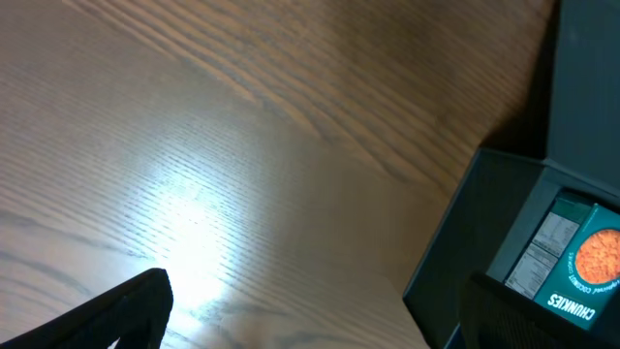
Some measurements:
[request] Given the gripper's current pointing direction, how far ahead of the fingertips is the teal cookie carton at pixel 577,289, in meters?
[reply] 0.152 m along the approach axis.
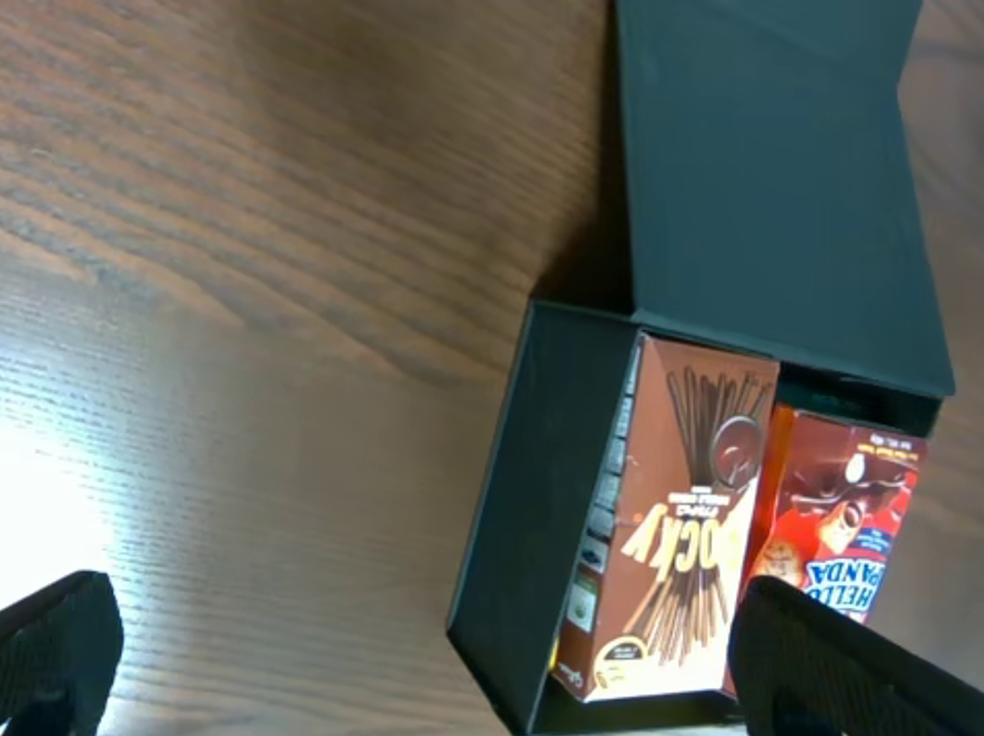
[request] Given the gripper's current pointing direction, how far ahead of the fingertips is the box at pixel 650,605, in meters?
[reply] 0.134 m along the approach axis.
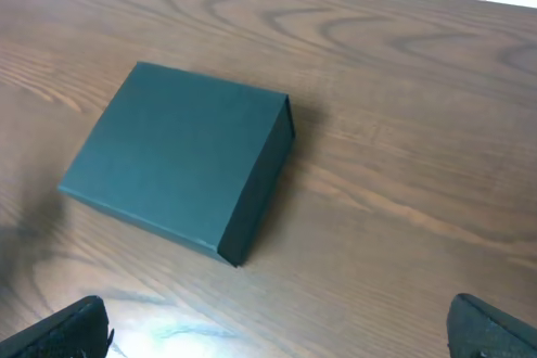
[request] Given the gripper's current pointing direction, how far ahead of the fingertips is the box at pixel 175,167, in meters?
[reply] 0.266 m along the approach axis.
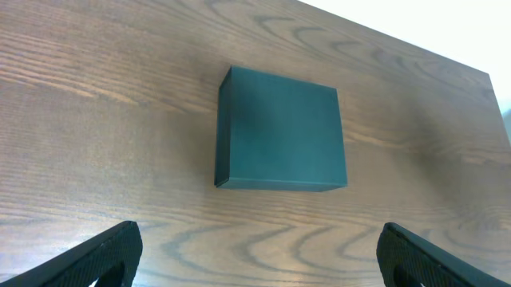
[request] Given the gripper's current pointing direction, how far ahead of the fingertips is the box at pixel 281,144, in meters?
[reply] 0.285 m along the approach axis.
